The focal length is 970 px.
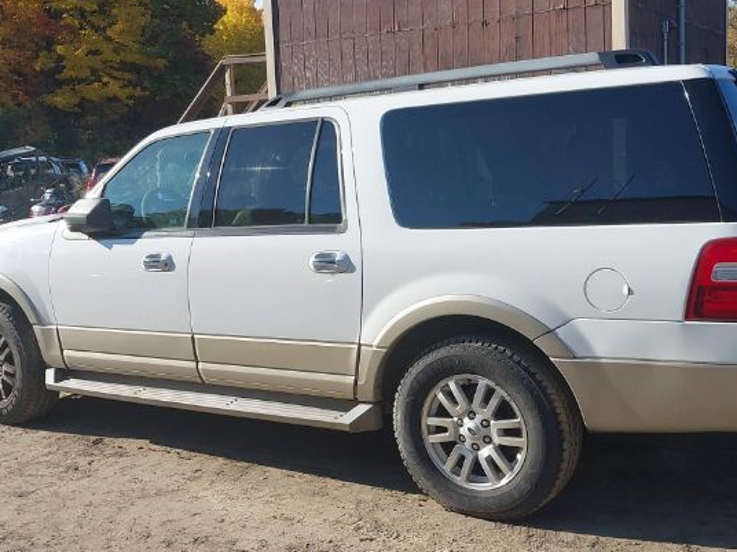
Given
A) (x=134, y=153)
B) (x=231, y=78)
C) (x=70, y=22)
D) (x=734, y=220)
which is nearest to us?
(x=734, y=220)

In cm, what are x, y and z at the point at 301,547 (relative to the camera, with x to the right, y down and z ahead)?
(-29, 117, 416)

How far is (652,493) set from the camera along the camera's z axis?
15.3 ft

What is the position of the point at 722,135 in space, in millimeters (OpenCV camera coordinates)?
(1397, -557, 3872)

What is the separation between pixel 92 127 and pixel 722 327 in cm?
3523

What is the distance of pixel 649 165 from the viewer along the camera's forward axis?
396 cm

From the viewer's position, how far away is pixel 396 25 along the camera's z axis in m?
13.9

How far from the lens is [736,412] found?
3858 millimetres

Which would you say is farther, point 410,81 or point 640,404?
point 410,81

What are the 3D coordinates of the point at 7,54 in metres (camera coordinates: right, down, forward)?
(-13.10, -8.06, 34.57)

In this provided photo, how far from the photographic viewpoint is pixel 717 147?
3862mm

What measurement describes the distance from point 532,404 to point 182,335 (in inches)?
79.3

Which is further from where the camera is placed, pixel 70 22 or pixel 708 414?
pixel 70 22

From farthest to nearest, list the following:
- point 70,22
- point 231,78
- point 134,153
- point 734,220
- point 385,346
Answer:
point 70,22
point 231,78
point 134,153
point 385,346
point 734,220

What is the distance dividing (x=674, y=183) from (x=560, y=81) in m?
0.71

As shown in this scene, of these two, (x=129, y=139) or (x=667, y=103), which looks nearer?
(x=667, y=103)

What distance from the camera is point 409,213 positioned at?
4.48 meters

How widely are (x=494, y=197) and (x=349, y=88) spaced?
1318 mm

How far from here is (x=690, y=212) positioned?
385 centimetres

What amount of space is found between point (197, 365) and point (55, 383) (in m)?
1.14

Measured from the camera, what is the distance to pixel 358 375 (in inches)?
181

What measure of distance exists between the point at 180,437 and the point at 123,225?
1354 millimetres

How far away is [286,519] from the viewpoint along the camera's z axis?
4.49 meters
